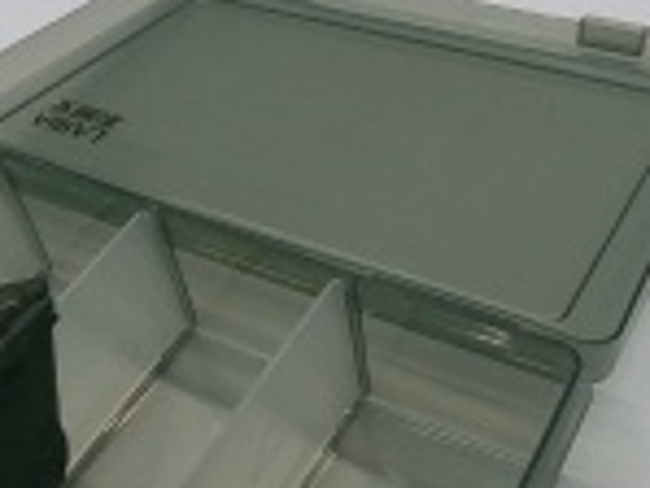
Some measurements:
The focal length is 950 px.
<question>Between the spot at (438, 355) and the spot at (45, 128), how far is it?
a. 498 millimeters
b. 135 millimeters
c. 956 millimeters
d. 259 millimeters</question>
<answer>b. 135 millimeters</answer>
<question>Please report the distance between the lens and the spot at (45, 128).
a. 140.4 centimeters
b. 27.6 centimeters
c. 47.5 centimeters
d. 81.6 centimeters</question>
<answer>b. 27.6 centimeters</answer>
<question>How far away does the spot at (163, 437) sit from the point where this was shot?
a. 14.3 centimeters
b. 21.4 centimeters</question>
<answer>b. 21.4 centimeters</answer>
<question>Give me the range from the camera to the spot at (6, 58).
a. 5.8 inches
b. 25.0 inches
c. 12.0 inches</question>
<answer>c. 12.0 inches</answer>
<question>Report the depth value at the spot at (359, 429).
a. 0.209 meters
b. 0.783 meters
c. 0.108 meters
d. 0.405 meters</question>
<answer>a. 0.209 meters</answer>
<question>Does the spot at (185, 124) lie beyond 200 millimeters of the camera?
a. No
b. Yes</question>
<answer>b. Yes</answer>
